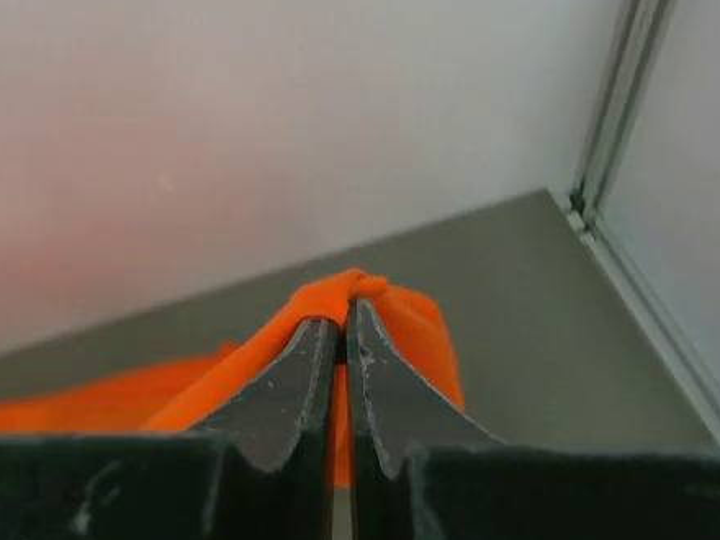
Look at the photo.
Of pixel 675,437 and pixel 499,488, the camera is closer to pixel 499,488.
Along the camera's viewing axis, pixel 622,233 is 703 millimeters out.
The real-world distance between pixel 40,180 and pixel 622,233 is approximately 579 millimeters.
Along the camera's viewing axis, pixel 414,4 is 470 millimeters out.
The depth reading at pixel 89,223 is 549 millimeters.
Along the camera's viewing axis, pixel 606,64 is 584 millimeters out.
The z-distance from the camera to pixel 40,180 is 495 millimeters.
